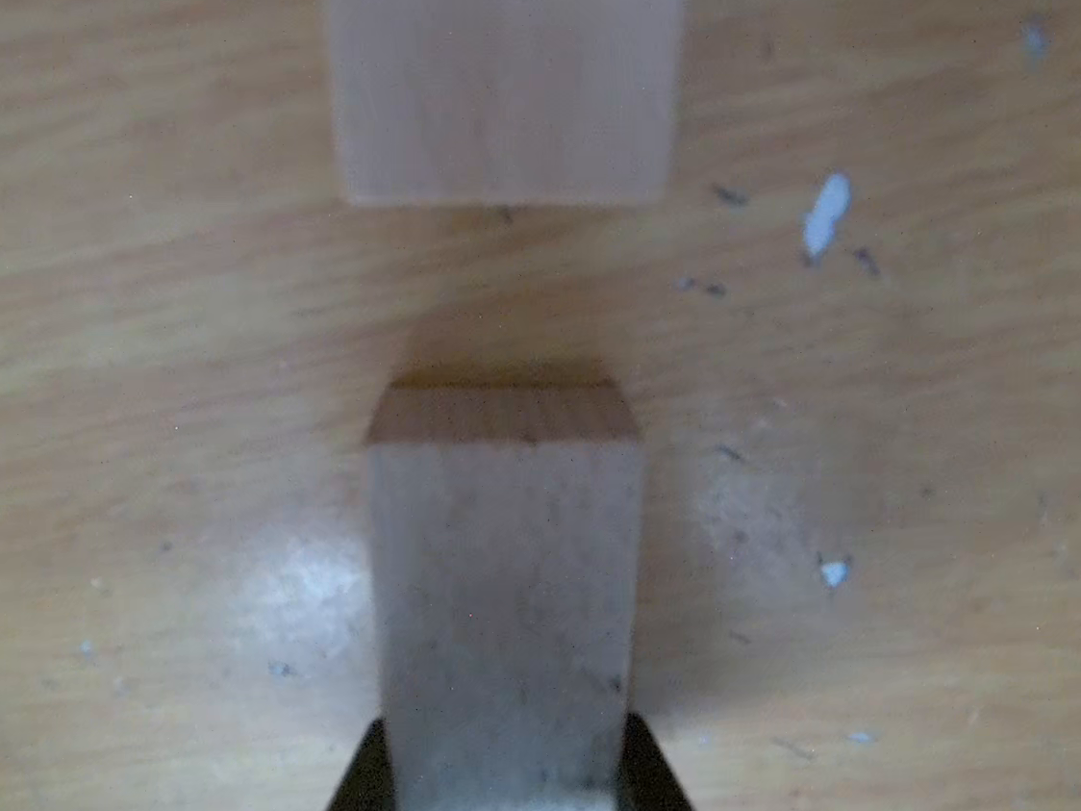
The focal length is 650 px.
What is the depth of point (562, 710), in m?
0.07
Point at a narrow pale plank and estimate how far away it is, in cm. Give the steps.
Position in the image: (524, 584)
Edge pixels: (382, 677), (627, 676)
Size in the image = √((627 − 382)² + (677 − 676)²) = 245 px
Actual size ≈ 2.8 cm
Depth = focal length × actual size ÷ size in the image = 650 × 2.8 ÷ 245 = 7.4 cm
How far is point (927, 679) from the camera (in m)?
0.09
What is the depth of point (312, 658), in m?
0.09
